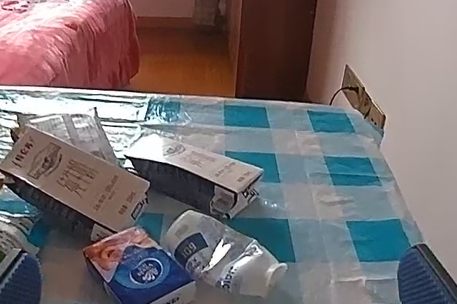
[request] If the small blue tissue pack located at (140,274) were mistakenly moved to exactly where the crushed plastic bottle located at (226,252) is, would it shift to the left or right? Format: JSON
[reply] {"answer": "right"}
[request] If you nudge a selection box from the crushed plastic bottle located at (226,252) to the small blue tissue pack located at (140,274) on this image using arrow keys, do you press right or left? Format: JSON
[reply] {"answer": "left"}
